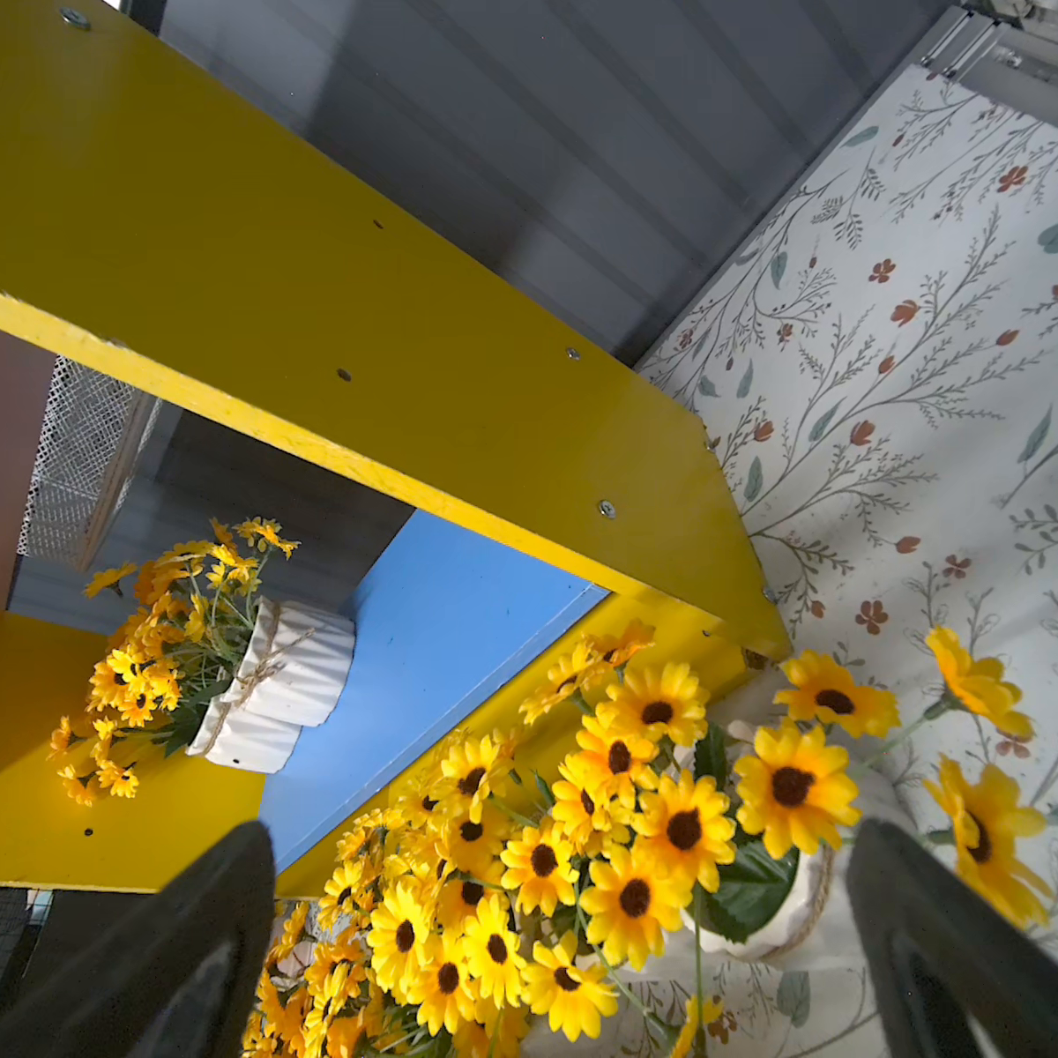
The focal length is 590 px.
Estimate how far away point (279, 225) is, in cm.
25.6
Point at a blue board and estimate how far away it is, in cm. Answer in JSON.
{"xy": [460, 607], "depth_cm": 37.8}
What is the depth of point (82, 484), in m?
0.499
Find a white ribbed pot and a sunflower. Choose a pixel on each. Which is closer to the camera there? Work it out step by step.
White ribbed pot: pixel (278, 699), depth ≈ 48.9 cm
Sunflower: pixel (795, 784), depth ≈ 18.1 cm
Comparison: 18.1 < 48.9
Closer to the camera: sunflower
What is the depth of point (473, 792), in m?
0.270
